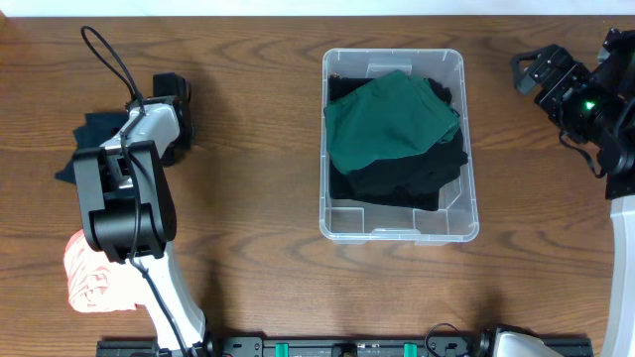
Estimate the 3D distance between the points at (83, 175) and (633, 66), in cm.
60.7
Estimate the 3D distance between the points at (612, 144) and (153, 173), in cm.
48.8
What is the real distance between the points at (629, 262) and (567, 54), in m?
0.261
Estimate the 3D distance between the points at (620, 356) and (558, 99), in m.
0.296
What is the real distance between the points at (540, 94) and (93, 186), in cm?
54.7
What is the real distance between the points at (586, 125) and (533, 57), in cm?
12.2
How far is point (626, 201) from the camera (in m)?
0.422
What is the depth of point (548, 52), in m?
0.550
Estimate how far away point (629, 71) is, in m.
0.463
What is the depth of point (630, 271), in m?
0.410
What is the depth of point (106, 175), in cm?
56.5
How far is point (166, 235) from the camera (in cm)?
54.4
